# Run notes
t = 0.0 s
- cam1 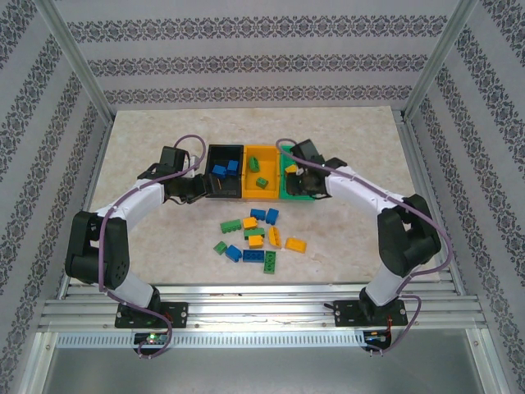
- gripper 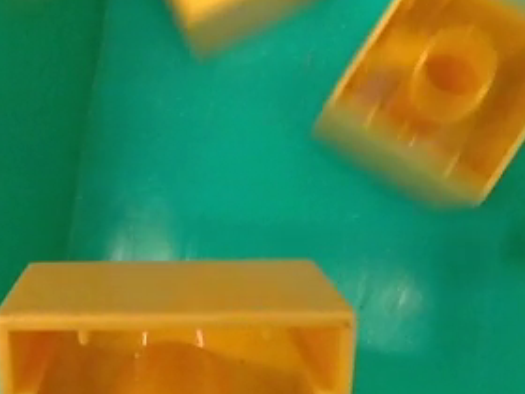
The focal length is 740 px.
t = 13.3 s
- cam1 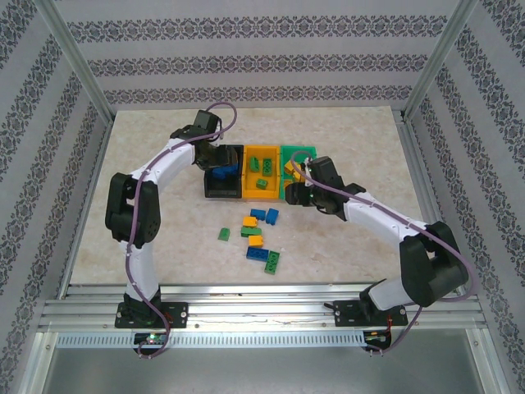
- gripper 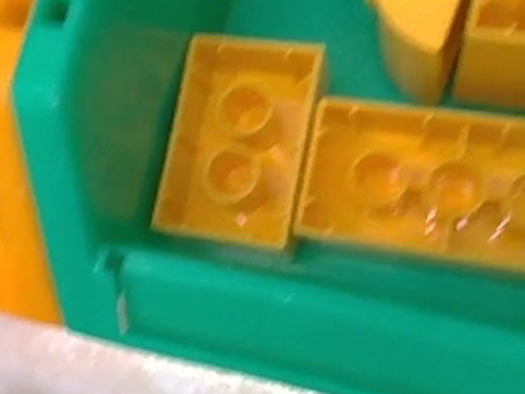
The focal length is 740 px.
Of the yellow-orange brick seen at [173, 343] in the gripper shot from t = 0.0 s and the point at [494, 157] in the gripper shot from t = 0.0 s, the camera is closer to the yellow-orange brick seen at [173, 343] in the gripper shot from t = 0.0 s.
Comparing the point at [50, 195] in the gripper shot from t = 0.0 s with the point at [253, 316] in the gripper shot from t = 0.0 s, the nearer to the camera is the point at [253, 316] in the gripper shot from t = 0.0 s.
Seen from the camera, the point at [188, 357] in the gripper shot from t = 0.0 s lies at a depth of 76 mm.
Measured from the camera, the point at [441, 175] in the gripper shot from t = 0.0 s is 142 mm away.
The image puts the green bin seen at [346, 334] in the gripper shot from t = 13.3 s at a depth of 145 mm.
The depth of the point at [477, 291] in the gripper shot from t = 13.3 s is 179 mm.
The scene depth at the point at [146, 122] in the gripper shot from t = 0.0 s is 174 mm.
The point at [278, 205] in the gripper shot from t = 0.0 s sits 173 mm from the camera.
